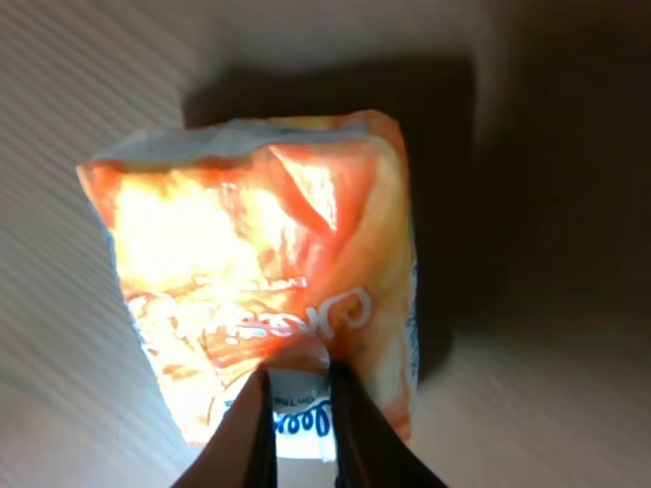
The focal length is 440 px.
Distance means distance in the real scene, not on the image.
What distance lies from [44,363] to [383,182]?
14.6 centimetres

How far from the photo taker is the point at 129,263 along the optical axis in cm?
8.4

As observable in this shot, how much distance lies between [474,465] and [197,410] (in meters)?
0.073

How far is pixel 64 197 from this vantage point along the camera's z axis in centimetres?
11.8

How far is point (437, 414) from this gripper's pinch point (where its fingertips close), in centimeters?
4.2

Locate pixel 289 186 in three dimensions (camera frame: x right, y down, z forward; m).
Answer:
(-0.006, -0.010, 0.073)

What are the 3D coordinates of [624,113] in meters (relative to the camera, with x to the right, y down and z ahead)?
(0.050, -0.022, 0.078)

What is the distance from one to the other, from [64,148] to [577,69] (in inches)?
4.59

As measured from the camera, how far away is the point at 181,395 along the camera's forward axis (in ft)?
0.311

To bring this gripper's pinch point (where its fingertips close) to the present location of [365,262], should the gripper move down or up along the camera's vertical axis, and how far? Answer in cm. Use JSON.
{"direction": "up", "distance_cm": 3.1}

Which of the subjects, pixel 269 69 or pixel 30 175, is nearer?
pixel 269 69

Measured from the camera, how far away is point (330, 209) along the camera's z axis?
7.3 centimetres

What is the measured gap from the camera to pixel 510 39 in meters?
0.077

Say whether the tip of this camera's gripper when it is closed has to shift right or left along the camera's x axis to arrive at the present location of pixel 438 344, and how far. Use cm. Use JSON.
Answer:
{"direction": "right", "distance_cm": 3.4}

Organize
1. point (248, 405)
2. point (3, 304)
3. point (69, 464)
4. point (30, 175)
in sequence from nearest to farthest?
point (248, 405)
point (30, 175)
point (3, 304)
point (69, 464)

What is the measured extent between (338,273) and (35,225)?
10.1cm

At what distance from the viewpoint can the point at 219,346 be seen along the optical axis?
8.8cm

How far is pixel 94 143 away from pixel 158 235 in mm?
46

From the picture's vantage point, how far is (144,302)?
0.287ft

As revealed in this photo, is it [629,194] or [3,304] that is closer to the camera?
[629,194]

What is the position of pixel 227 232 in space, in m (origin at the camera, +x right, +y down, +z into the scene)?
(-0.017, -0.002, 0.077)

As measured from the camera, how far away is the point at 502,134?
3.30 inches

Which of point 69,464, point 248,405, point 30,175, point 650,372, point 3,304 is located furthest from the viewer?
point 69,464

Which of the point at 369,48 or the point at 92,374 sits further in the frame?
the point at 92,374

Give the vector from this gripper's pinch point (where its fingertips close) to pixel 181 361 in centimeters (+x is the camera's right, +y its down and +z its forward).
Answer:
(-2.3, -1.0, -0.4)

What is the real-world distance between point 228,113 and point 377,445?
72 mm

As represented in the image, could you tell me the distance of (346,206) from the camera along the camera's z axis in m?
0.073
